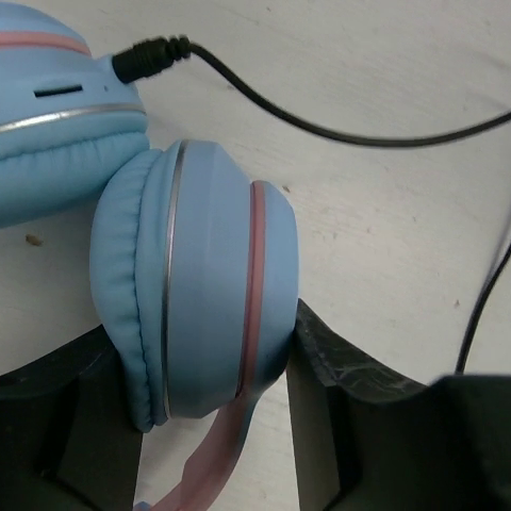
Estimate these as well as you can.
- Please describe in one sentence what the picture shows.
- The picture shows a pair of light blue and pink headphones with a black cable plugged in, lying on a whitish surface, with one ear cup between two dark gripper fingers.
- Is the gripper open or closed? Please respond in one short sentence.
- The gripper is partly open, with its two fingers apart on either side of an object.
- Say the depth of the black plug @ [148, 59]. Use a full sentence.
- The black plug @ [148, 59] has a depth from the camera of 11cm.
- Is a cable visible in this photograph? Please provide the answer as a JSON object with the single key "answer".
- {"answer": "yes"}
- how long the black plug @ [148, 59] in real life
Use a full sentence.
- The real-world length of the black plug @ [148, 59] comes to approximately 2cm.
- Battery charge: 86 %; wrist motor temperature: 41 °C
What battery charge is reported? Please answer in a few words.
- 86 %
